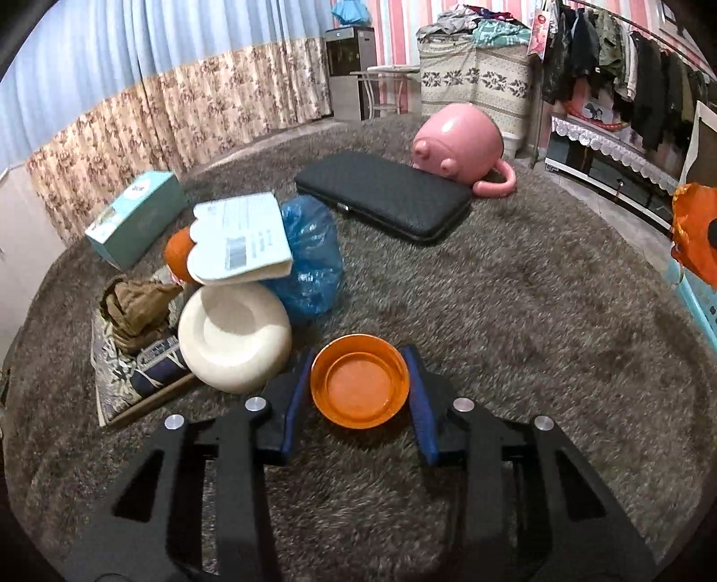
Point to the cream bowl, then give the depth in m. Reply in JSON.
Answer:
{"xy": [232, 341], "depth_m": 0.121}

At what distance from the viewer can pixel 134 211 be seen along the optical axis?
0.20 m

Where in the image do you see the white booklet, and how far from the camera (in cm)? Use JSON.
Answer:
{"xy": [243, 243], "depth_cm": 12.9}

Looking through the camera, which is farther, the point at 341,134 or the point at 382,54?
the point at 382,54

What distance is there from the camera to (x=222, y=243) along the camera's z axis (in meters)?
0.13

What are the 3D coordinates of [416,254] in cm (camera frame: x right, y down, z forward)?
(3.9, -2.0, 18.4)

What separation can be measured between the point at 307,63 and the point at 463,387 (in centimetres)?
294.8

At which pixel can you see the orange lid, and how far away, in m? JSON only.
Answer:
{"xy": [360, 386], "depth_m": 0.105}

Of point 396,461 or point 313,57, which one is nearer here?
point 396,461

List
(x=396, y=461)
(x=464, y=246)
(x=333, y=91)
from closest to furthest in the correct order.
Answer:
(x=396, y=461)
(x=464, y=246)
(x=333, y=91)

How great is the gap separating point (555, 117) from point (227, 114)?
8.214ft

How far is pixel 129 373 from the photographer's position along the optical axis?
4.55 inches

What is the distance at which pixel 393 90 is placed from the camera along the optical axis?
6.826 feet

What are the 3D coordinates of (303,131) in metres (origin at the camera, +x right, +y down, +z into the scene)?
(-0.509, -1.416, 2.254)

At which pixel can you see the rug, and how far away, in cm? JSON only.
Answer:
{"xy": [514, 314], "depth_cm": 14.3}

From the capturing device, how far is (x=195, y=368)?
113 millimetres

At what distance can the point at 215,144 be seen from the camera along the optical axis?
1.92 metres

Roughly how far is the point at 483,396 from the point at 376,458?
56 mm

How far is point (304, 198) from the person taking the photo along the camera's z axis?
15.7cm

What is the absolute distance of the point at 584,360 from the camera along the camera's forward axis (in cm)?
11.3

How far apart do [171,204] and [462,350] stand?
29.9cm
